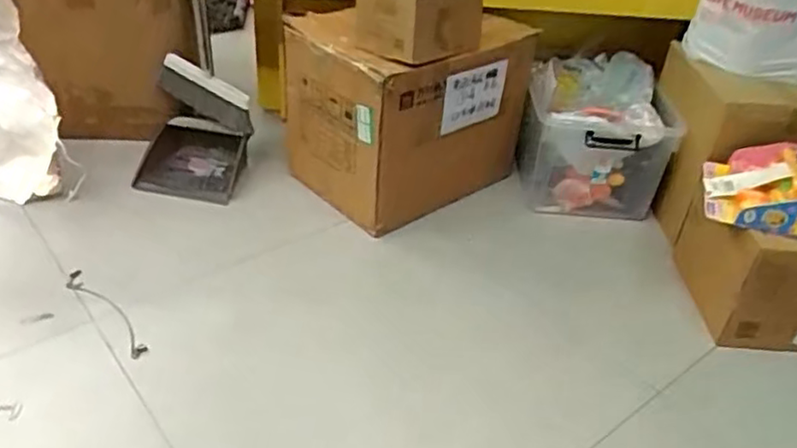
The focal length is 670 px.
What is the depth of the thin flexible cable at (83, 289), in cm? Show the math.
Edges: (69, 272), (145, 353)
Physical span ≈ 22.1 cm
Span in the image = sqrt((145 - 69)^2 + (353 - 272)^2) = 111 px
Depth = focal length * physical span / span in the image = 670 * 22.1 / 111 = 133.4 cm
